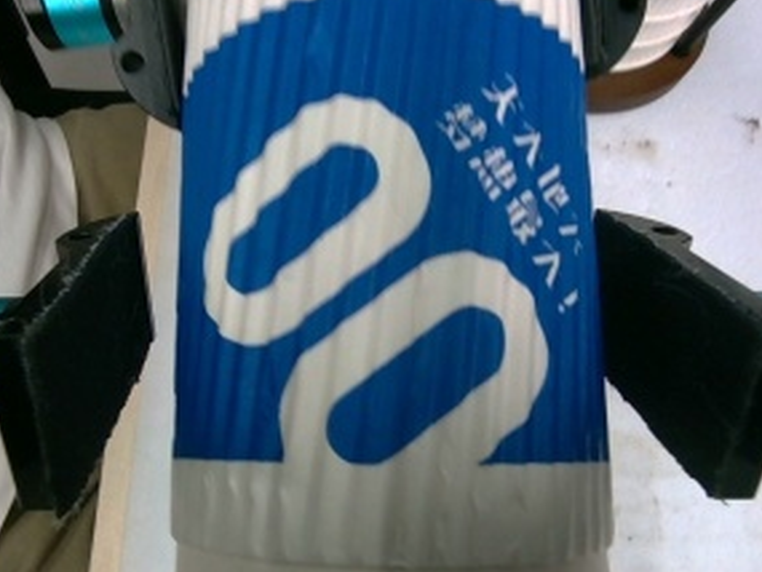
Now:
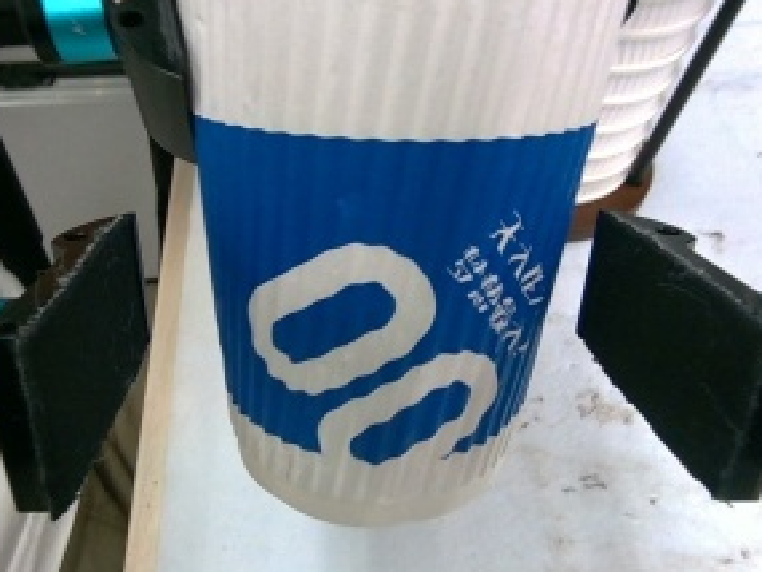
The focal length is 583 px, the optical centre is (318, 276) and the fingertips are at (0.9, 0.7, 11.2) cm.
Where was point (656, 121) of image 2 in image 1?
out of view
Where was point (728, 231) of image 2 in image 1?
out of view
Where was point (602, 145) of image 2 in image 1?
[657, 7]
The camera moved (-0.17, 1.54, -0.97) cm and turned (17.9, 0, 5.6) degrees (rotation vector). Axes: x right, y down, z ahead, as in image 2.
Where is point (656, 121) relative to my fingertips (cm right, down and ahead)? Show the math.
Same point in image 1: out of view, so can't triangulate
Depth by eye ≈ 25.4 cm
Right of the camera ≈ 14.9 cm
Down from the camera ≈ -6.8 cm
Offset = (right, down, depth) - fingertips = (14.9, -6.8, 25.4) - (0.9, 0.7, 11.2) = (14.0, -7.5, 14.2) cm
Between the fingers? no
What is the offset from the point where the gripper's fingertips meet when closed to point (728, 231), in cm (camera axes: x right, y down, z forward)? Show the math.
Same point in image 1: out of view, so can't triangulate
Depth by eye ≈ 27.8 cm
Right of the camera ≈ 19.8 cm
Down from the camera ≈ -2.2 cm
Offset = (right, down, depth) - fingertips = (19.8, -2.2, 27.8) - (0.9, 0.7, 11.2) = (18.9, -2.9, 16.6) cm
Between the fingers? no
